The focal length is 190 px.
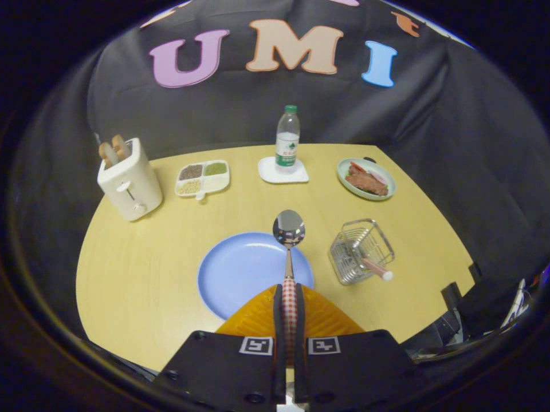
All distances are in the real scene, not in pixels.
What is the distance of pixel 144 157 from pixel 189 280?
34.8 cm

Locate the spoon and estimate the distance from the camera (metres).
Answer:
(288, 229), 0.191 metres

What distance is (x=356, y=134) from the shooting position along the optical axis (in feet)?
2.486

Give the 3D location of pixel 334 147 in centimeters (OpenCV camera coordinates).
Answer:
(24.7, -28.7, 72.8)

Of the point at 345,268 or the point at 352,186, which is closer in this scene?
the point at 345,268

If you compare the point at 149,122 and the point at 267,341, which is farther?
the point at 149,122

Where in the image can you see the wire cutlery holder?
(361,251)

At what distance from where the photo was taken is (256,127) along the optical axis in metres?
0.698

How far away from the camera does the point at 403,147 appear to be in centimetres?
80.2

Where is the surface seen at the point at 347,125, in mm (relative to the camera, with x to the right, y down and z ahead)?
(313, -421, 721)

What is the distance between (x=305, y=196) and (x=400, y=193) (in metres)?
0.334

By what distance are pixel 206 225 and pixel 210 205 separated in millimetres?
67

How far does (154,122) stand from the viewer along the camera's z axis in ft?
1.876

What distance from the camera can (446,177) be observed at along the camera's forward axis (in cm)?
60.0

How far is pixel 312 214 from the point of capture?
44.4 centimetres

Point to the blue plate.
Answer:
(242,275)

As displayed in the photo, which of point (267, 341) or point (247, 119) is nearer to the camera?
point (267, 341)

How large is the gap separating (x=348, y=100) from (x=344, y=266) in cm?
73.4

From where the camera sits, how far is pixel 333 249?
328 mm

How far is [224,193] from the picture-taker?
0.482m
